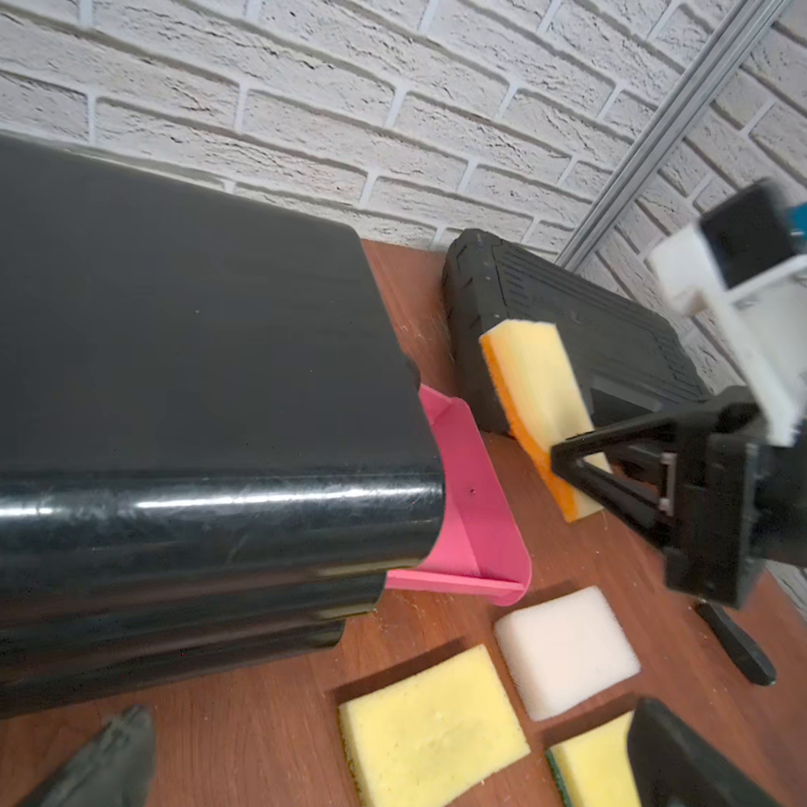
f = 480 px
Moving your eyes downward from the top of the picture, which do you hit first: the close yellow foam sponge located at (523, 347) or the white sponge located at (566, 648)?
Answer:
the close yellow foam sponge
Which sideways direction, right or left, would not bring the gripper nearer to the white sponge located at (566, 648) as the camera sees it?
Answer:
left
In OpenGL-style texture coordinates with v = 0 at the bottom of the image, which has the smaller v, the close yellow foam sponge located at (523, 347) or the white sponge located at (566, 648)?
Answer:
the white sponge
